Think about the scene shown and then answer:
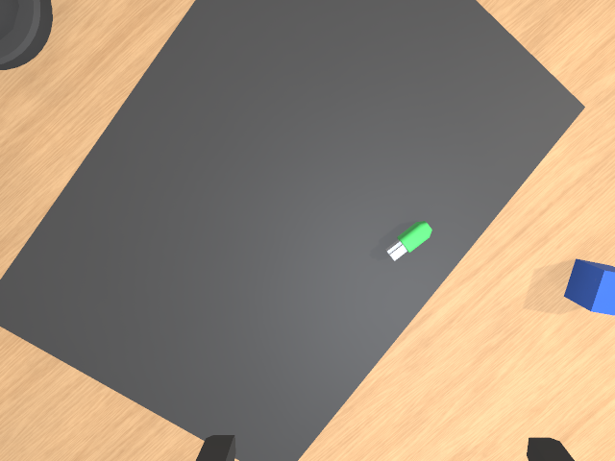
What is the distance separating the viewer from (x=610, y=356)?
0.436m

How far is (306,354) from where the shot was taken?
41.4 cm

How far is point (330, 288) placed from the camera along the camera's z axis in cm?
40.2

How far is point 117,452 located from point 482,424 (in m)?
0.357

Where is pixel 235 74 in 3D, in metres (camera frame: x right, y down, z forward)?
(-0.057, -0.126, 0.360)

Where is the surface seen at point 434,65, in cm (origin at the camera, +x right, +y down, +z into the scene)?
(10.8, -13.9, 36.7)

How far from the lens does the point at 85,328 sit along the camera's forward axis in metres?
0.396

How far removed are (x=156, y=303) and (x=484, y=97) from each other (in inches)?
13.32

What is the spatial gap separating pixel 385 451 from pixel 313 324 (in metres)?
0.159

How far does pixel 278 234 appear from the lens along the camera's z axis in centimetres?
38.9

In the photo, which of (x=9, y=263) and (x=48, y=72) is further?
(x=9, y=263)

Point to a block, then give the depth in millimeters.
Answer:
(602, 288), 377 millimeters

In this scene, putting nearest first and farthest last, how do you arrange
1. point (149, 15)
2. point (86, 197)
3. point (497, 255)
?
1. point (149, 15)
2. point (86, 197)
3. point (497, 255)

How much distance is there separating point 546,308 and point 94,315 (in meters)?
0.420

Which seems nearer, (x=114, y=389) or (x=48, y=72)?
(x=48, y=72)

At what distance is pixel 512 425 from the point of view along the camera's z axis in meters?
0.445

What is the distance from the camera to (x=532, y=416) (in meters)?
0.444

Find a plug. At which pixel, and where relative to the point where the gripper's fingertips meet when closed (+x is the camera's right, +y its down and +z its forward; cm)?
[409,239], offset (7.6, -3.4, 29.6)

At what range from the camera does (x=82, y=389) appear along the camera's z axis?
0.408 m
